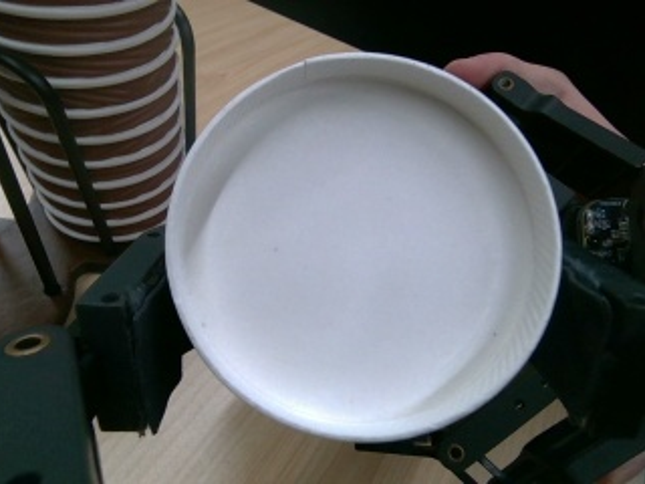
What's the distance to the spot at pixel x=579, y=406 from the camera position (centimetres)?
7.7 cm

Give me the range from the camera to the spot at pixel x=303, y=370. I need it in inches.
3.1 in

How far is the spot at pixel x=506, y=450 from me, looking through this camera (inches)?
8.9 in

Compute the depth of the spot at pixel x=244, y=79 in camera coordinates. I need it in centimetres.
43.4 cm

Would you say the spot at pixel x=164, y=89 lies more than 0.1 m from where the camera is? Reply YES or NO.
YES

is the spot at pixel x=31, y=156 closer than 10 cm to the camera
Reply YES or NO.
NO

